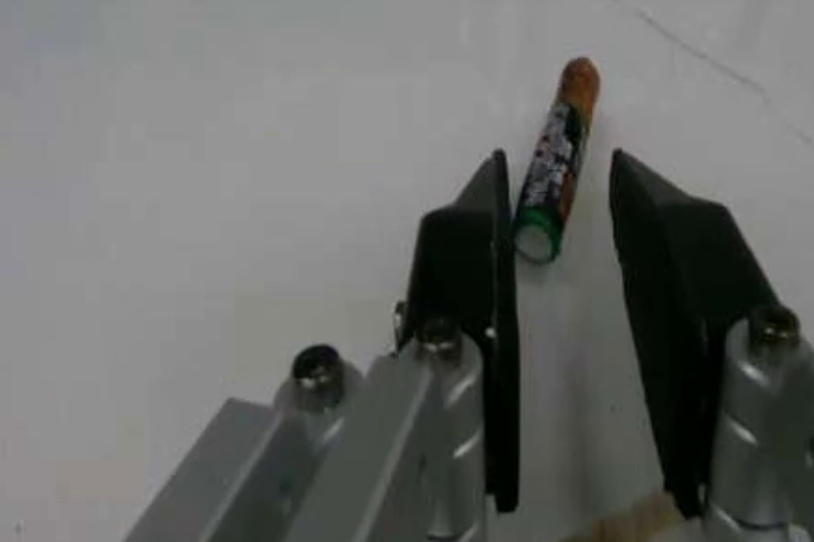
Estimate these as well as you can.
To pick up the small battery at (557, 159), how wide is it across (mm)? 10 mm
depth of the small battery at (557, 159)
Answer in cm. 12.9 cm
